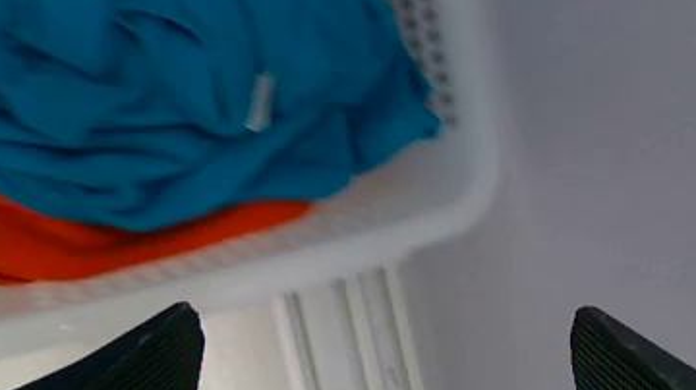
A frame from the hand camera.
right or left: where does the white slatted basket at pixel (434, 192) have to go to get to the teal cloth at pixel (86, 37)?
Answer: Left.
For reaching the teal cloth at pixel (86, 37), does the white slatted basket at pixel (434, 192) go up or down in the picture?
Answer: Up.
